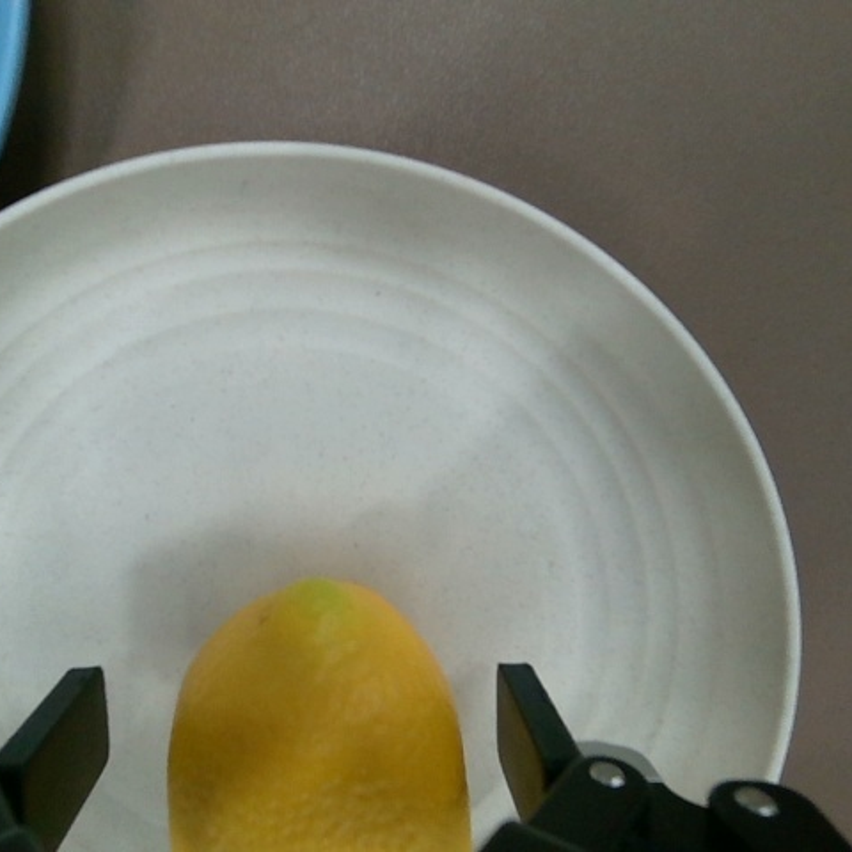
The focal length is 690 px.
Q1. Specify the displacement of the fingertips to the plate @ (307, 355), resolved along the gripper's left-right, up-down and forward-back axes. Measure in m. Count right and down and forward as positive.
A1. [0.002, -0.077, 0.000]

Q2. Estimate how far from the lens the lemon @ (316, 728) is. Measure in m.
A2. 0.121

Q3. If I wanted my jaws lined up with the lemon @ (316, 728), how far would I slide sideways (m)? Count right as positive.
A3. 0.005

